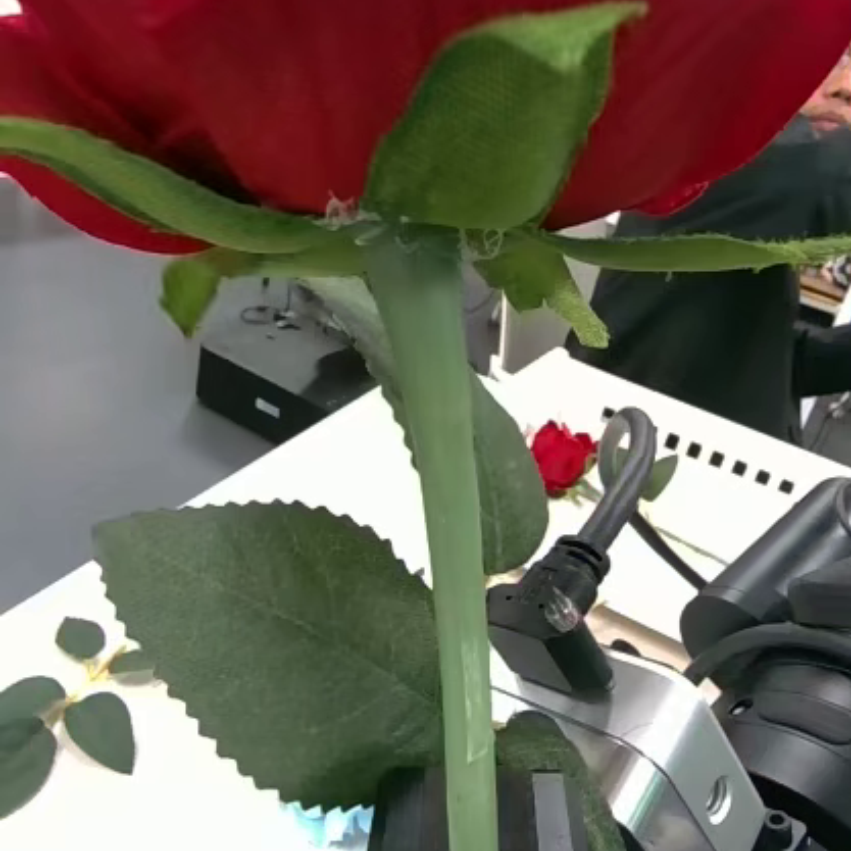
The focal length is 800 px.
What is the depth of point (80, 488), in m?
1.934
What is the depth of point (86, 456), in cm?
204.9
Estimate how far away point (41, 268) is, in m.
3.062
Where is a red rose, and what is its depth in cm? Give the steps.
Position in the image: (562, 458)
Edge pixels: (536, 432), (581, 477)
Span in the image = √((581 - 536)² + (477 - 432)²) = 64 px
Real span ≈ 6.3 cm
Depth = focal length × real span / span in the image = 800 × 6.3 / 64 = 78.8 cm
